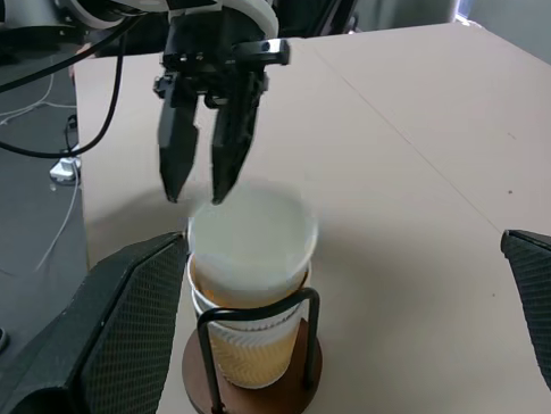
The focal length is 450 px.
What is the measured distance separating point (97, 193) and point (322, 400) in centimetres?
29.9

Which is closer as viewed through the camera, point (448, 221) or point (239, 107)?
point (239, 107)

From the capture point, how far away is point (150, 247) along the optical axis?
88 mm

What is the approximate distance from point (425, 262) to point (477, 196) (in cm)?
13.0

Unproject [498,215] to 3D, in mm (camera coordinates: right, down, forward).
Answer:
(237, 9, 464)

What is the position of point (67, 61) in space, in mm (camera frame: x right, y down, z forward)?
(-161, -112, 351)

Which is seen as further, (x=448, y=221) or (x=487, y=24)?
(x=487, y=24)

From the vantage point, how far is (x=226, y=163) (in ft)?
0.857

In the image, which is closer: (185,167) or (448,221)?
(185,167)

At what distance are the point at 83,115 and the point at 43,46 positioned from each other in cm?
24.0

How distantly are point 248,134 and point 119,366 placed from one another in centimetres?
21.0

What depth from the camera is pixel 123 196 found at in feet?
1.510

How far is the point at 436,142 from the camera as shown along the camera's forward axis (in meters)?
0.566

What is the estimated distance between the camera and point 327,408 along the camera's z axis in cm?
31.1

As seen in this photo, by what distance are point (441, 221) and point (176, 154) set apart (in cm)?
29.8

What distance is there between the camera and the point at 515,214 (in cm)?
46.6

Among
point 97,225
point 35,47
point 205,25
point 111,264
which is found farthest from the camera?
point 97,225

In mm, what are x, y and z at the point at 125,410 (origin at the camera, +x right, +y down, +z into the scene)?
(-23, 31, 69)

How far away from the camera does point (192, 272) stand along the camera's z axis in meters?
0.248

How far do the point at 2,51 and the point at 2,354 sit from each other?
43.31 inches

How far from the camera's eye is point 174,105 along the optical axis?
0.273 metres

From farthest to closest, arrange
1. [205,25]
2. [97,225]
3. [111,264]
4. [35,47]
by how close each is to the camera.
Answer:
[97,225]
[35,47]
[205,25]
[111,264]

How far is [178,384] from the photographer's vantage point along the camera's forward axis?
321mm
